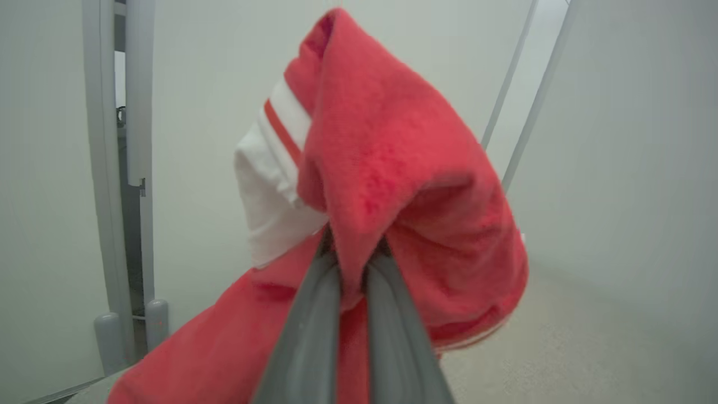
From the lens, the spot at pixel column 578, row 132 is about 799 millimetres away.
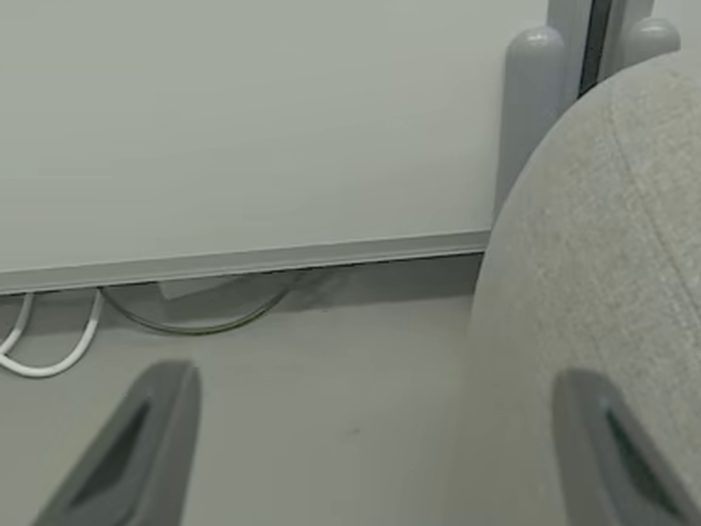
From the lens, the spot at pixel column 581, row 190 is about 304 millimetres away.
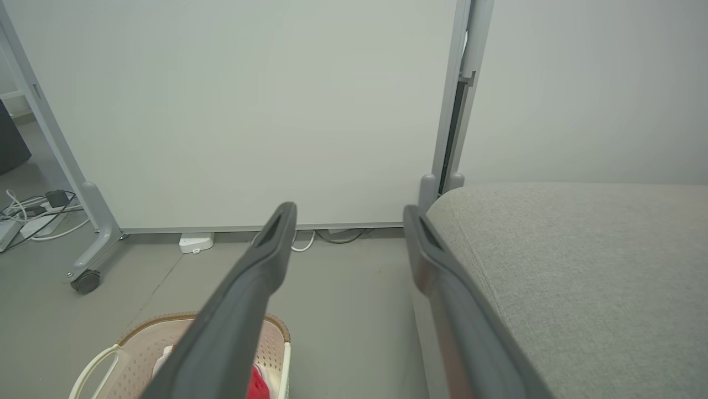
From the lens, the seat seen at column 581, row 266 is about 277 millimetres away.
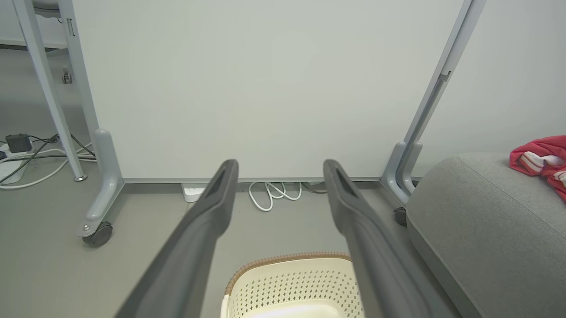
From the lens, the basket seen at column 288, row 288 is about 498 millimetres away.
